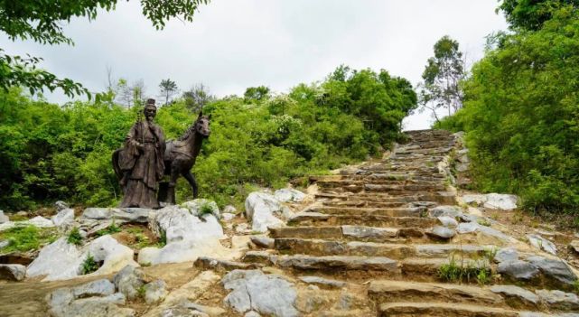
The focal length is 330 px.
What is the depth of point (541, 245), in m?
4.176
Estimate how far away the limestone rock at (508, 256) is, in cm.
345.1
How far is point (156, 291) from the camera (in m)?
3.137
